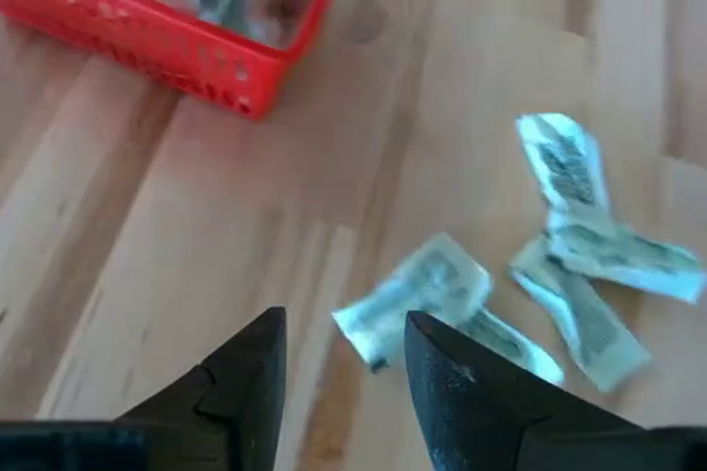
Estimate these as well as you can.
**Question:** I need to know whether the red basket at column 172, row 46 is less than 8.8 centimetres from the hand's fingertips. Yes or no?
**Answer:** no

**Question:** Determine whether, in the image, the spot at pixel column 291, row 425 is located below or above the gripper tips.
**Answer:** below

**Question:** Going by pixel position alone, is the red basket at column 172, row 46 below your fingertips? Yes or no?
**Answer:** no

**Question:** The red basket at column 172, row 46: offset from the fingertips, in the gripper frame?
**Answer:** left: 5.8 centimetres, up: 7.0 centimetres, forward: 7.2 centimetres

